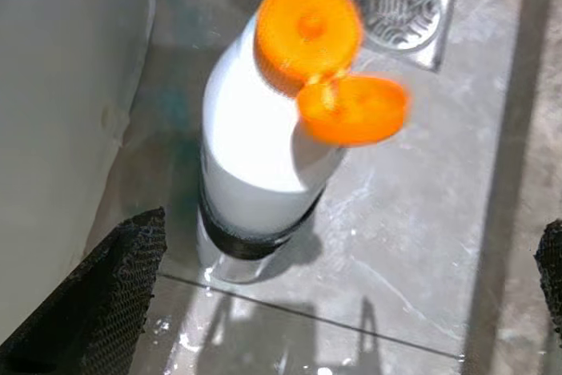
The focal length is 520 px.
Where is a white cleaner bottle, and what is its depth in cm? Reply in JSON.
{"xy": [270, 123], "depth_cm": 16.8}
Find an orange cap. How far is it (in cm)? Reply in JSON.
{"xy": [351, 106], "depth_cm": 13.5}
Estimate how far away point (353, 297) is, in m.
0.412
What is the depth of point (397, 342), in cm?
41.2
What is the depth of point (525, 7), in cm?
46.8
